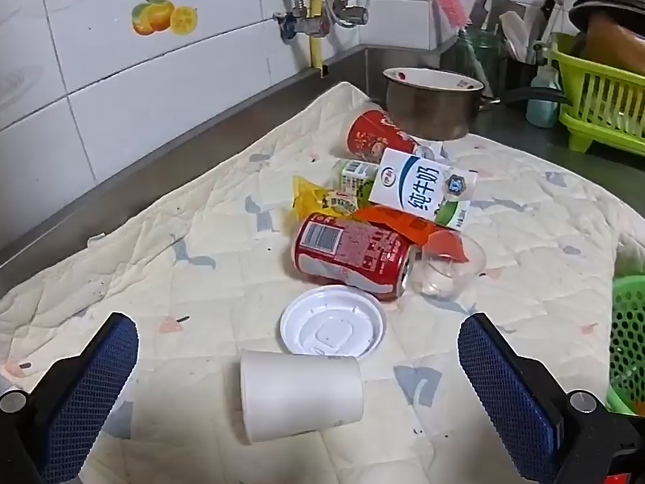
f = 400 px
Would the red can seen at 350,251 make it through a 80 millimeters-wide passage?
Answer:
Yes
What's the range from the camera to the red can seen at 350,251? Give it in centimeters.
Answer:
36.4 centimeters
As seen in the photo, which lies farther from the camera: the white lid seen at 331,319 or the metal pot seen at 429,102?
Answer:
The metal pot
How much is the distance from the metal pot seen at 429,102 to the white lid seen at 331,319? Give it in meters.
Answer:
0.417 meters
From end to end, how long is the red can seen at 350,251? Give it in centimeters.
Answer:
11.3 centimeters
